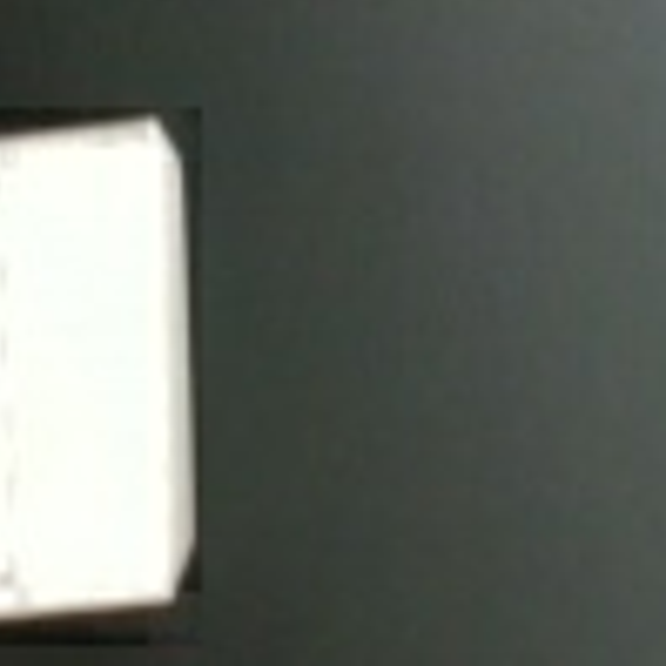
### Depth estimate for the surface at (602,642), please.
about 14.8cm

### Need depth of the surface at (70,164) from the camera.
about 11.5cm

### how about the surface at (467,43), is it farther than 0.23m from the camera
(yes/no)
no

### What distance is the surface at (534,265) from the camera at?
about 14.8cm

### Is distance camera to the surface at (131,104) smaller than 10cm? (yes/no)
no

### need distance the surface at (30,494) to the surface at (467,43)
about 6.9cm

